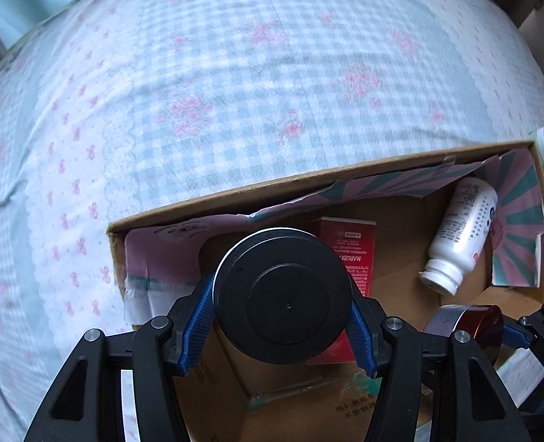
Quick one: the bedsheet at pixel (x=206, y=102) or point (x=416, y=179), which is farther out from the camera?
The bedsheet at pixel (x=206, y=102).
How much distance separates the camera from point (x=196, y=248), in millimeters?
Approximately 170 millimeters.
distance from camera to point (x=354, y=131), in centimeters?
Approximately 19.9 centimeters.
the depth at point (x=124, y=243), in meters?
Approximately 0.097 meters.
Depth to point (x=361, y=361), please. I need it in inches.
Approximately 2.8 inches.
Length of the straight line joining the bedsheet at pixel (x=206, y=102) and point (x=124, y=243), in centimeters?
Approximately 15.2 centimeters.
